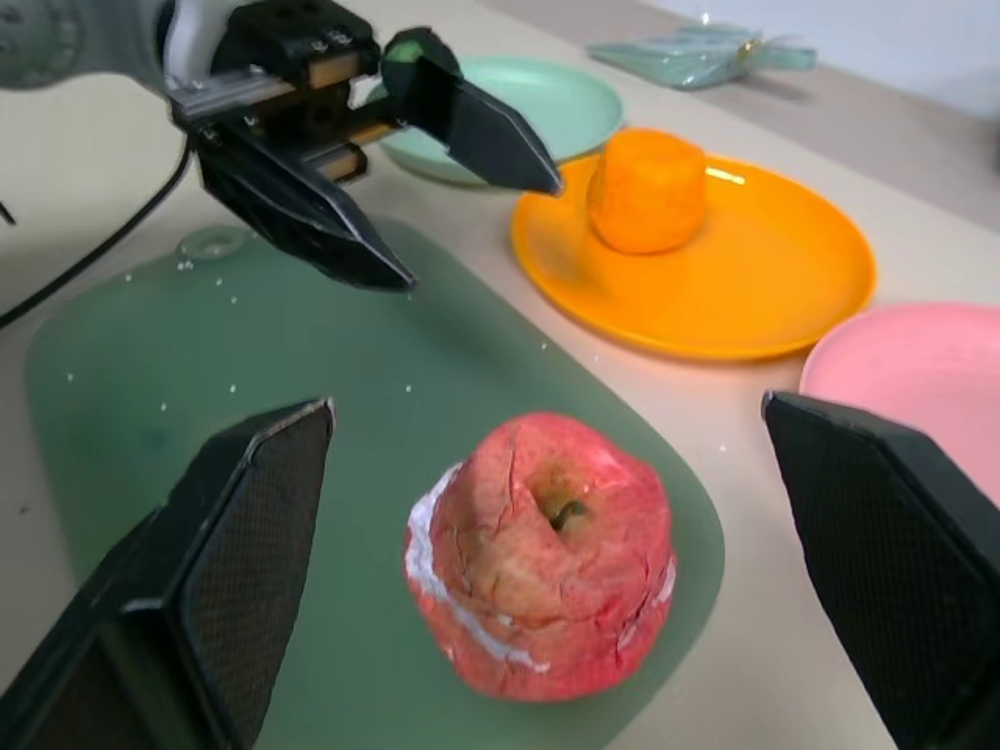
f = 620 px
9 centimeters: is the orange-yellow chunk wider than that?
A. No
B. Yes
A
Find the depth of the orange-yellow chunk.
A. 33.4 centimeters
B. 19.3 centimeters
A
